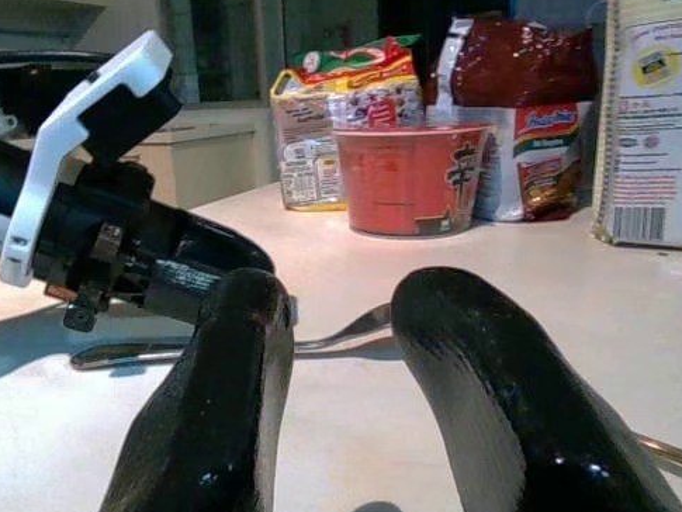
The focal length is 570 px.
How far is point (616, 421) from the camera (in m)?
0.064
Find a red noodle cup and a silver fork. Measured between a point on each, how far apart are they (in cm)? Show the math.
Red noodle cup: pixel (412, 177), depth ≈ 42.9 cm
Silver fork: pixel (116, 355), depth ≈ 25.4 cm
Difference across the image ≈ 19.4 cm
Depth difference = 42.9 − 25.4 = 17.5 cm
Straight-line distance = √(difference across the image² + depth difference²) = √(19.4² + 17.5²) = 26.1 cm
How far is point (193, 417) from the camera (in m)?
0.061
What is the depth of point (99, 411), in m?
0.213
